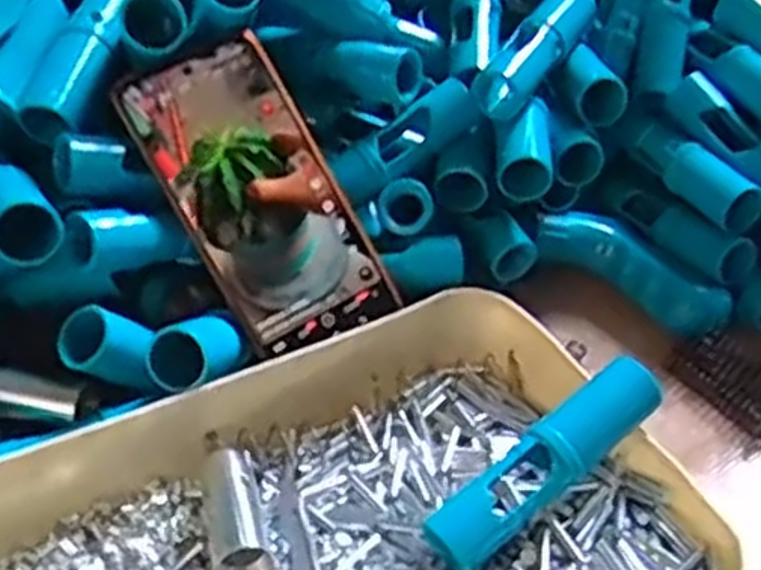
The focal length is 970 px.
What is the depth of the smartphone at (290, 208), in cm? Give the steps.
Opposite edges: (175, 62), (327, 339)
True size across the view ≈ 15.7 cm
Apparent size = sqrt((327 - 175)^2 + (339 - 62)^2) = 316 px
Depth = focal length * true size / apparent size = 970 * 15.7 / 316 = 48.2 cm
